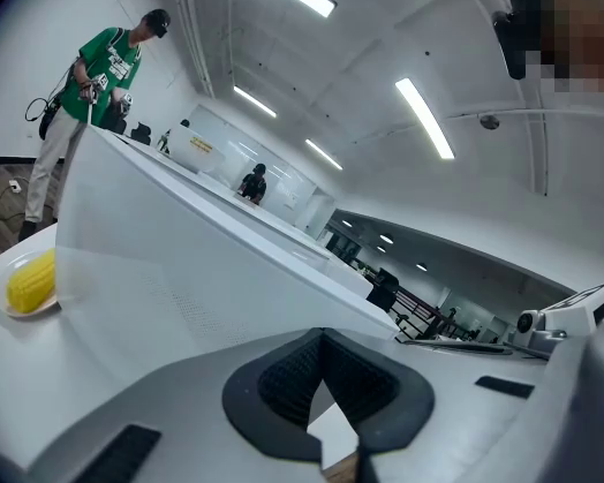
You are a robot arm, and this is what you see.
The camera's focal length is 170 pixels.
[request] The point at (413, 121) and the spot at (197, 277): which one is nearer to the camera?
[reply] spot at (197, 277)
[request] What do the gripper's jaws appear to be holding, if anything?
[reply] Nothing clearly visible
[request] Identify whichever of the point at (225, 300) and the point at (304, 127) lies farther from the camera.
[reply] point at (304, 127)
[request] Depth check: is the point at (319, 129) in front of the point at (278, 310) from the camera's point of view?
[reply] No.
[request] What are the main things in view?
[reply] Black gripper jaws, a yellow corn cob on a plate, white tables and partitions, people in caps, ceiling lights
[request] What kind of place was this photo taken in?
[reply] It is a large indoor workspace with white walls, long ceiling lights and white tables.
